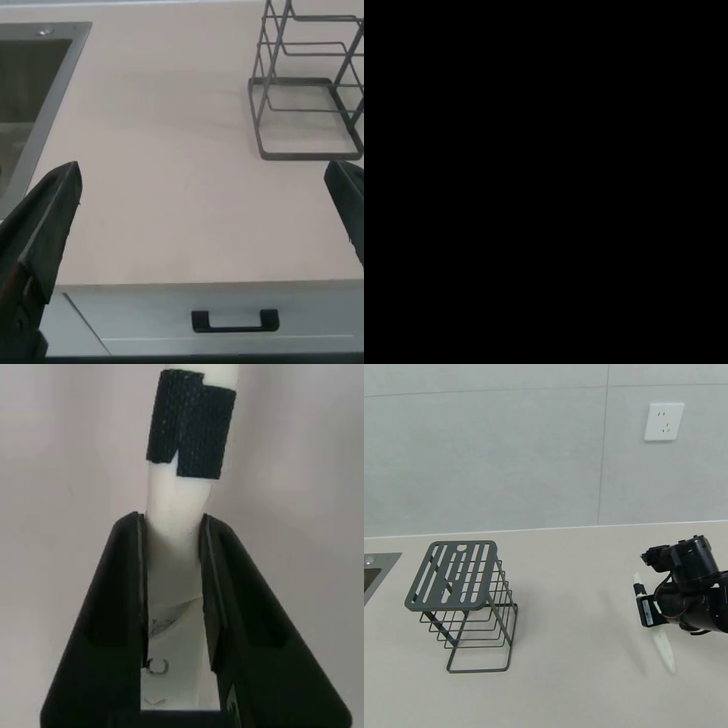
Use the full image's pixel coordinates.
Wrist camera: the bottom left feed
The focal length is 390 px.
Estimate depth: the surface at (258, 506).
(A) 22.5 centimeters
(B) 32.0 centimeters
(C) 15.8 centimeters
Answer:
A
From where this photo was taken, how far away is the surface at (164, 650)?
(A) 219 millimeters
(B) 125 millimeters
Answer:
B
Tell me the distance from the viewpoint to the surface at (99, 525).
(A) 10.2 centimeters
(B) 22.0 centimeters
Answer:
B
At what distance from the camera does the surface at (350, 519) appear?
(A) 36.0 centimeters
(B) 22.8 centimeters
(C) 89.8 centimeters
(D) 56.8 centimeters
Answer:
B
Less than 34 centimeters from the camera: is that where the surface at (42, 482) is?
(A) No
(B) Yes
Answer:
B
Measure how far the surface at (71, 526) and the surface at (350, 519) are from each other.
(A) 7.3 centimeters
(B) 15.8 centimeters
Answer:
B
